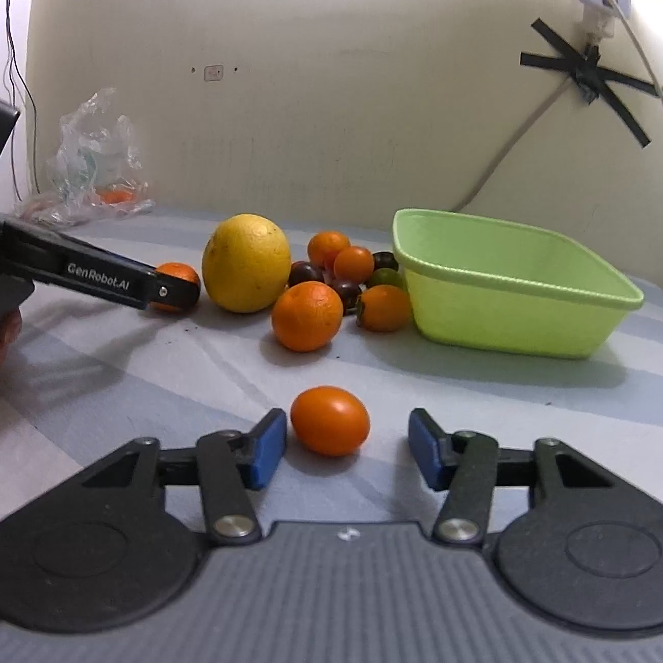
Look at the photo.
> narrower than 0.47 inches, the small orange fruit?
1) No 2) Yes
1
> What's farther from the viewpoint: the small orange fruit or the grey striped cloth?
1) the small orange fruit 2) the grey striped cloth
2
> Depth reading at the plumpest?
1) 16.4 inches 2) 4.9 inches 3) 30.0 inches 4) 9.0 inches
4
